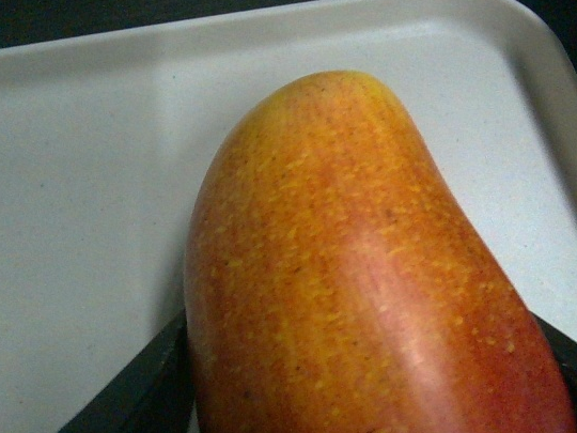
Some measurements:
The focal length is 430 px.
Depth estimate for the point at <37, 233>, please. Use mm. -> 124
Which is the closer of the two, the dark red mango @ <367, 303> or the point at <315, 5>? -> dark red mango @ <367, 303>
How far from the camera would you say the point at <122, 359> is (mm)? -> 109
